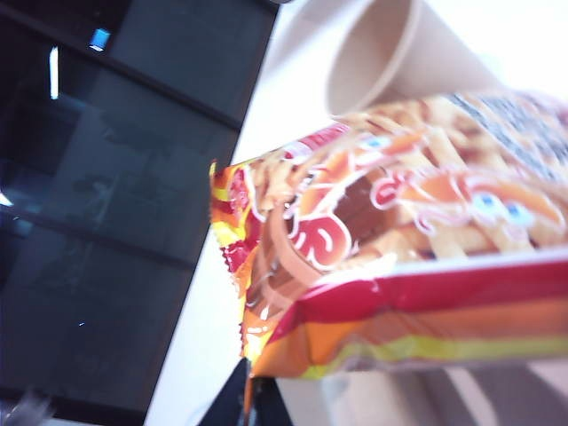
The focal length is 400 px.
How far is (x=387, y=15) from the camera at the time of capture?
22.5 centimetres

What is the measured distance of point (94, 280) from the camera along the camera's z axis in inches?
100.33

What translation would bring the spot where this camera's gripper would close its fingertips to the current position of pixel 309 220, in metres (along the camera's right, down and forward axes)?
(0.015, -0.035, 0.017)

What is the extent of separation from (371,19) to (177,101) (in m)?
2.844

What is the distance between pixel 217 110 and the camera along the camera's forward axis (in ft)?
9.832

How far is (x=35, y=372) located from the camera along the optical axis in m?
2.363

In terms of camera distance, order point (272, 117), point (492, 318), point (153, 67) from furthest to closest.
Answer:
point (153, 67)
point (272, 117)
point (492, 318)

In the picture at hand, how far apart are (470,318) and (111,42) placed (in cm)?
309.1

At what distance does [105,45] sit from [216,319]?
2717 millimetres

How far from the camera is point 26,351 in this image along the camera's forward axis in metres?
2.348

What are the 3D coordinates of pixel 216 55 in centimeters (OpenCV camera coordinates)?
(-54.3, -116.3, 301.5)

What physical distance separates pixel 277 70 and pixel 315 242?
24.53 inches

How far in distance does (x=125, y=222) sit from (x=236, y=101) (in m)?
1.200

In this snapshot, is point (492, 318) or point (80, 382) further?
point (80, 382)

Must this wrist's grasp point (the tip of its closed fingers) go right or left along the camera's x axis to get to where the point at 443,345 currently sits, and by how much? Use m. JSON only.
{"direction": "right", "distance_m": 0.041}

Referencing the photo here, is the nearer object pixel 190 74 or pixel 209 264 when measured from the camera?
pixel 209 264

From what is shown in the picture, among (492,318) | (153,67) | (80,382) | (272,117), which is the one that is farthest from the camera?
(153,67)

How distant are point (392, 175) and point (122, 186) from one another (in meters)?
2.803

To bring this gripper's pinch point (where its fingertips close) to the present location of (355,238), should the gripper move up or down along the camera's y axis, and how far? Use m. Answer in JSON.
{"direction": "up", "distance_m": 0.031}

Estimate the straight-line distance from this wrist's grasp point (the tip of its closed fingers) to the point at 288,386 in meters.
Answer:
0.185

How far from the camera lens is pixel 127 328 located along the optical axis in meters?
2.618

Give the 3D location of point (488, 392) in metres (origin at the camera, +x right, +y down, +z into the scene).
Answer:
(0.092, 0.084, 0.188)

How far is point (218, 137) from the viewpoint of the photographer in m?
2.997

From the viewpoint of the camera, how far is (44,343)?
94.36 inches

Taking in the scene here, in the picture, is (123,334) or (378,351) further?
(123,334)

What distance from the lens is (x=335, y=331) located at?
0.087 meters

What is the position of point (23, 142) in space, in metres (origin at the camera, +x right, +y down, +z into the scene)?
(-1.594, -0.415, 2.431)
